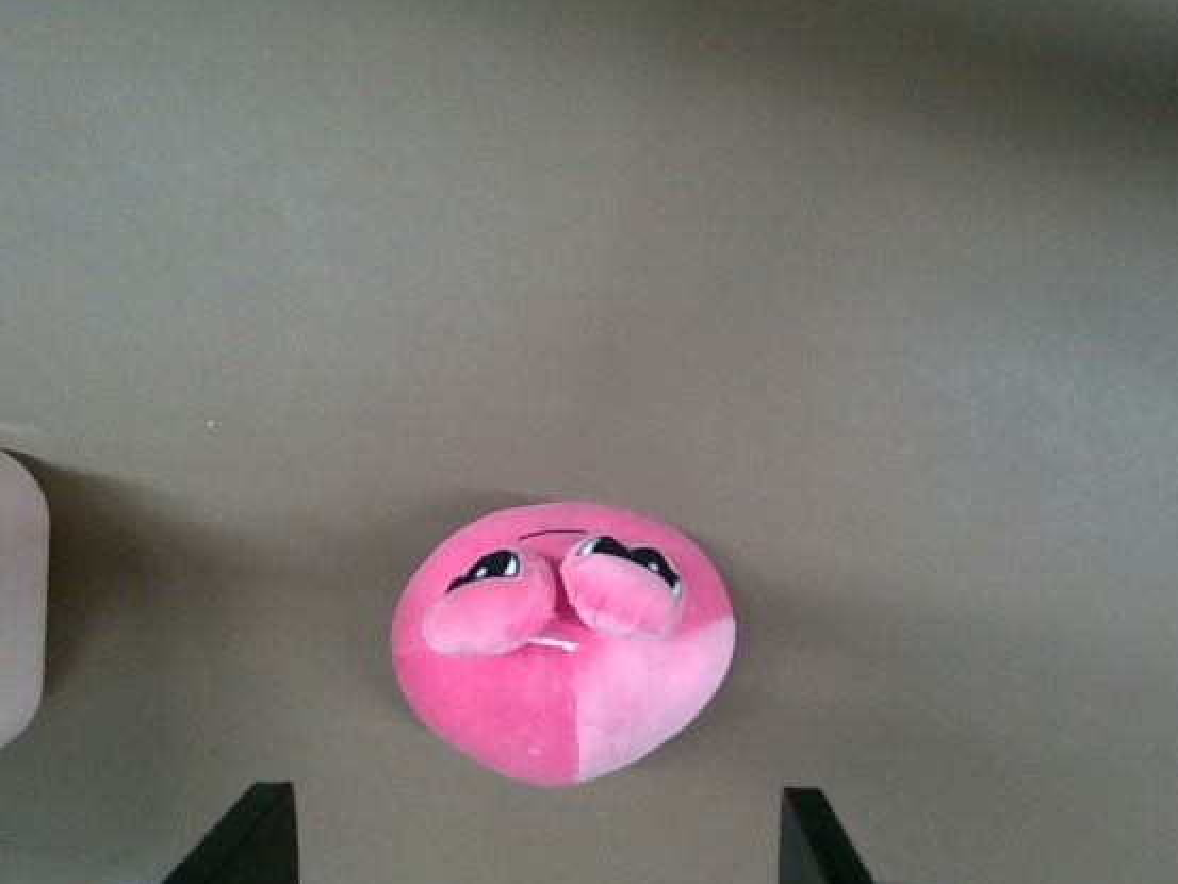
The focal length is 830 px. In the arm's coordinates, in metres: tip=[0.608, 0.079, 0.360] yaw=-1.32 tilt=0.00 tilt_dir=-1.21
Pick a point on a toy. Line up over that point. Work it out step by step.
Toy: pixel (565, 646)
Where the gripper would land: (571, 597)
Gap right in the picture ≈ -0.003 m
Gap up in the picture ≈ -0.029 m
Picture right, in the arm's axes = (cos(yaw), sin(yaw)) = (cos(-1.32), sin(-1.32)) = (0.248, -0.969)
Picture up, in the arm's axes = (-sin(yaw), cos(yaw)) = (0.969, 0.248)
Move = gap right * picture right + gap up * picture up = -0.003 * (0.248, -0.969) + (-0.029) * (0.969, 0.248) = (-0.029, -0.004) m
New position = tip + move = (0.608, 0.079) + (-0.029, -0.004) = (0.579, 0.075) m
Distance to move = sqrt((-0.029)^2 + (-0.004)^2) = 0.029 m
Lined up before the move (within 0.02 m)? 0.029 >= 0.02, so no
